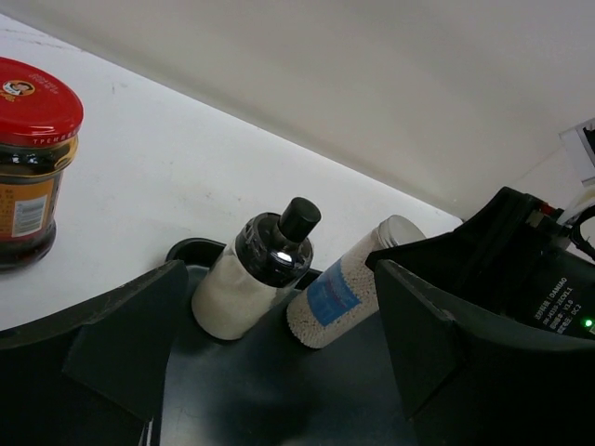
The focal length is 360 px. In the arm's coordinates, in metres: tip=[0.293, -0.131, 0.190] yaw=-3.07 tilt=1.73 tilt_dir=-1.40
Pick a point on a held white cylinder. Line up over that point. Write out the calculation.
Held white cylinder: at (340, 296)
Spot straight below the gripper: (142, 421)
Offset right in the image ≈ 0.113 m
Offset up in the image ≈ 0.096 m
Image right, in the arm's axes = (cos(yaw), sin(yaw)) = (cos(-3.07), sin(-3.07)) = (-0.997, -0.072)
Image up, in the arm's axes = (-sin(yaw), cos(yaw)) = (0.072, -0.997)
Move = offset right * image right + offset up * image up = 0.113 * (-0.997, -0.072) + 0.096 * (0.072, -0.997) = (-0.106, -0.104) m
New position = tip + move = (0.293, -0.131) + (-0.106, -0.104) = (0.187, -0.235) m
Distance to move = sqrt((-0.106)^2 + (-0.104)^2) = 0.148 m
Lined up to begin with (within 0.02 m)? 0.148 >= 0.02, so no
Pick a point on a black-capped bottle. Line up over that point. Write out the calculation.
Black-capped bottle: at (265, 269)
Spot straight below the gripper: (142, 421)
Offset right in the image ≈ 0.033 m
Offset up in the image ≈ 0.077 m
Image right, in the arm's axes = (cos(yaw), sin(yaw)) = (cos(-3.07), sin(-3.07)) = (-0.997, -0.072)
Image up, in the arm's axes = (-sin(yaw), cos(yaw)) = (0.072, -0.997)
Move = offset right * image right + offset up * image up = 0.033 * (-0.997, -0.072) + 0.077 * (0.072, -0.997) = (-0.027, -0.079) m
New position = tip + move = (0.293, -0.131) + (-0.027, -0.079) = (0.266, -0.210) m
Distance to move = sqrt((-0.027)^2 + (-0.079)^2) = 0.083 m
Lined up to begin with (within 0.02 m)? 0.083 >= 0.02, so no
